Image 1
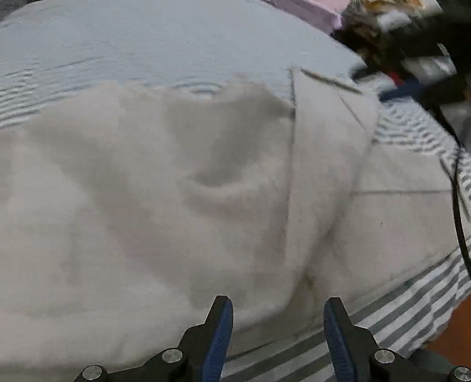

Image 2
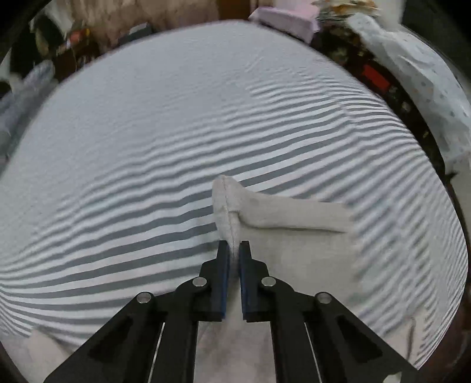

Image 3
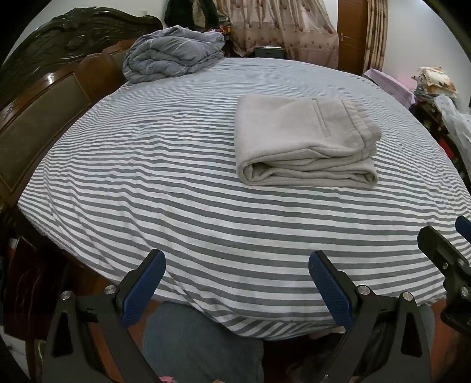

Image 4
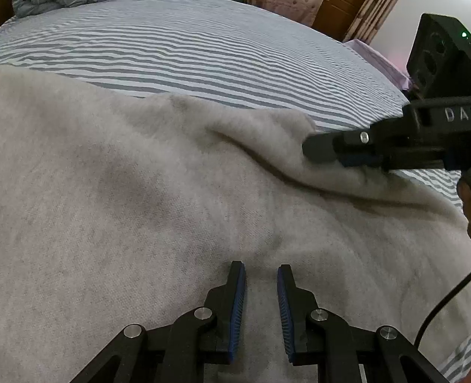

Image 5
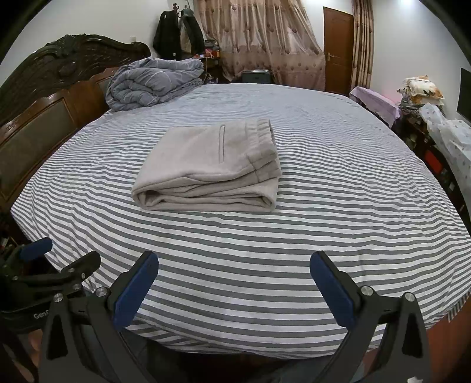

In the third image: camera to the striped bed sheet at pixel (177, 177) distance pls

It's about 28.0 centimeters away.

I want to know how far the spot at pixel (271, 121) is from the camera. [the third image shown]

Roughly 28.6 centimeters.

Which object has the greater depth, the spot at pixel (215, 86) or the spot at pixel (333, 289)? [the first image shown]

I'd go with the spot at pixel (215, 86).

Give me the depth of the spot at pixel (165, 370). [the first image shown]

6.5 centimeters or so.

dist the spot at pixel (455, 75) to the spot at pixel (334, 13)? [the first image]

Close to 200.2 centimeters.

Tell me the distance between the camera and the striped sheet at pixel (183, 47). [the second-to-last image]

The depth is 25.7 centimeters.

